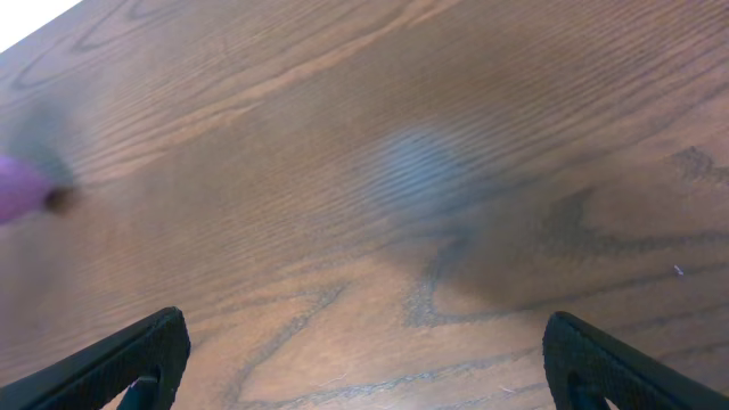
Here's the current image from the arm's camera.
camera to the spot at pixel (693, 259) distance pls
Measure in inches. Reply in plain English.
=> The estimated depth of the spot at pixel (693, 259) from the camera is 7.3 in.
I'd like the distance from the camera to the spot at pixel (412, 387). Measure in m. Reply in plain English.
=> Looking through the camera, the spot at pixel (412, 387) is about 0.206 m away.
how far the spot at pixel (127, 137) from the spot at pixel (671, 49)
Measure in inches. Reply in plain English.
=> The spot at pixel (127, 137) and the spot at pixel (671, 49) are 17.9 in apart.
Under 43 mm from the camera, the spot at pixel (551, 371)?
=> nope
